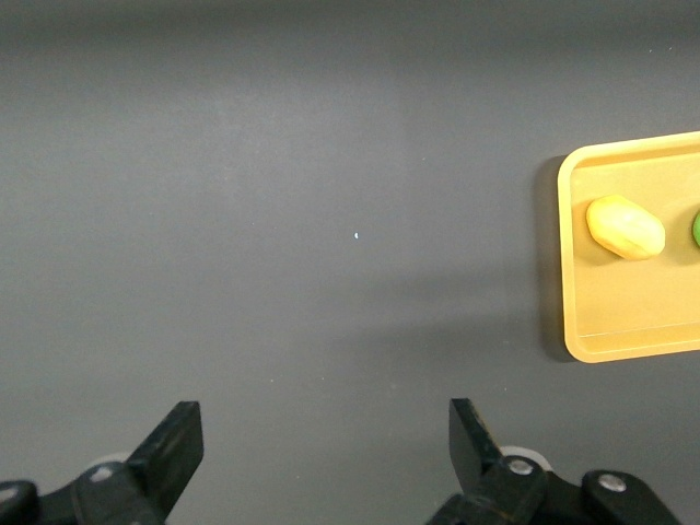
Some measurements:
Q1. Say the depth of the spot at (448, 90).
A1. around 49.4 cm

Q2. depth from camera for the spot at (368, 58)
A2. around 48.8 cm

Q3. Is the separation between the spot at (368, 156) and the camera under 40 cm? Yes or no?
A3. no

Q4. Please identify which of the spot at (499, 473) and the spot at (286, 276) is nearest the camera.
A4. the spot at (499, 473)

